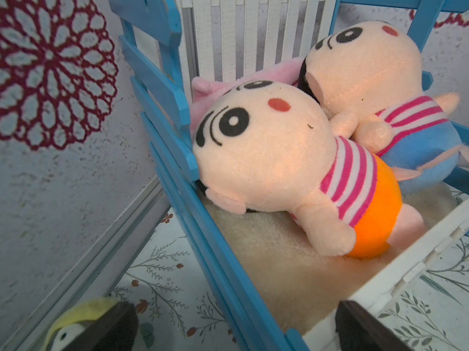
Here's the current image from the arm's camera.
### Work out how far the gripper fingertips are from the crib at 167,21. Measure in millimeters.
117mm

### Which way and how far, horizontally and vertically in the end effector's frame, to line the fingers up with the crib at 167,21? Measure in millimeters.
left 30mm and up 103mm

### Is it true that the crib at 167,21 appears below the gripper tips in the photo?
no

